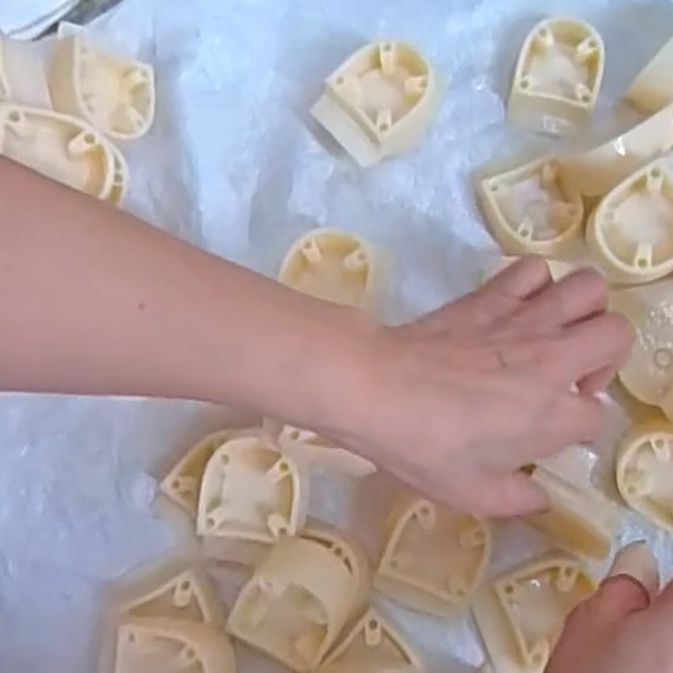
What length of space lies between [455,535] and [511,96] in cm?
23.5

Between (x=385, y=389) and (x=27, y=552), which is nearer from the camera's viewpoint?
(x=385, y=389)

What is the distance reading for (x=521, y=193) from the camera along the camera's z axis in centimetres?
44.0

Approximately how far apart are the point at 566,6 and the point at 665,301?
0.577ft

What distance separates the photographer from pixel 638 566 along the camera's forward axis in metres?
0.333

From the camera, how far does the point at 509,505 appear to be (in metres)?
0.330

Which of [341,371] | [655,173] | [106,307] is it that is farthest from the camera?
[655,173]

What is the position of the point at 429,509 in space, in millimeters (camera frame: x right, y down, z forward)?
(44, 80, 385)

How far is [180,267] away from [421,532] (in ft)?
0.602

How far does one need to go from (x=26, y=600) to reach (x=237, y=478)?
12.7cm

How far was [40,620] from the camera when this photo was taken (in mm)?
434

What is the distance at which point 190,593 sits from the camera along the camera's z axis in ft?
1.358

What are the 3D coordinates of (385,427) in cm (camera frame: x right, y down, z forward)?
(1.8, 3.2, 29.7)

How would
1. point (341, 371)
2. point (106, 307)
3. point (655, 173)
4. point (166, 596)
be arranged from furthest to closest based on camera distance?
point (166, 596)
point (655, 173)
point (341, 371)
point (106, 307)

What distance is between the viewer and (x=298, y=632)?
388 mm

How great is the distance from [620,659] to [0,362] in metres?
0.224

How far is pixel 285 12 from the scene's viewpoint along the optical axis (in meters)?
0.467

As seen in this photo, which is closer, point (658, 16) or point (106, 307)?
point (106, 307)

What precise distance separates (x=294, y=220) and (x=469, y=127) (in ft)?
0.360

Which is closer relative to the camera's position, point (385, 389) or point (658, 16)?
point (385, 389)

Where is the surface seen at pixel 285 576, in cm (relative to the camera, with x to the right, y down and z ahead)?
(-2.1, 10.4, 37.2)

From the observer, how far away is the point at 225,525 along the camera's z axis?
1.315 feet

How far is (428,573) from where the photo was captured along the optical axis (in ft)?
1.294
